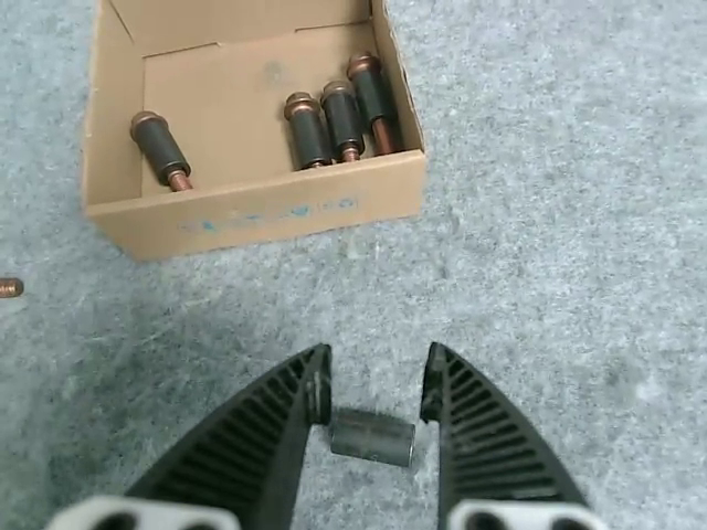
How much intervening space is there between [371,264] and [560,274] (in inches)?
3.69

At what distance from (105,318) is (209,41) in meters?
0.18

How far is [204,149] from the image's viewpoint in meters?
0.29

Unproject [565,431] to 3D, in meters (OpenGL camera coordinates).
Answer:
(0.085, -0.071, -0.215)

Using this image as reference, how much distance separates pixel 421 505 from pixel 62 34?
14.38 inches

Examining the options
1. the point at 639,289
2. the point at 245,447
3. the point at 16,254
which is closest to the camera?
the point at 245,447

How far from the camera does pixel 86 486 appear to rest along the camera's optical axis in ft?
0.71

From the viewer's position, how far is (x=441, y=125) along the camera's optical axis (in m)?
0.29

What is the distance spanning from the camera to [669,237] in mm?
252

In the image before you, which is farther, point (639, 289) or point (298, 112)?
point (298, 112)

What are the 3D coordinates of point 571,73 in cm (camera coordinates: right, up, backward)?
(12.3, 11.5, -30.0)

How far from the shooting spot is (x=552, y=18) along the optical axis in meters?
0.32

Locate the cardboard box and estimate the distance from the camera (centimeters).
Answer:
(253, 215), 23.6 centimeters

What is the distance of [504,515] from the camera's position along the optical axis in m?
0.08

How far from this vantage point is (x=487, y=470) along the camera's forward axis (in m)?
0.09

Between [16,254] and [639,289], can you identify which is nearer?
[639,289]

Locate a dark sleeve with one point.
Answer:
(375,436)

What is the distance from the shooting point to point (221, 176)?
0.28 m

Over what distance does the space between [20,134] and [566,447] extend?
0.34m
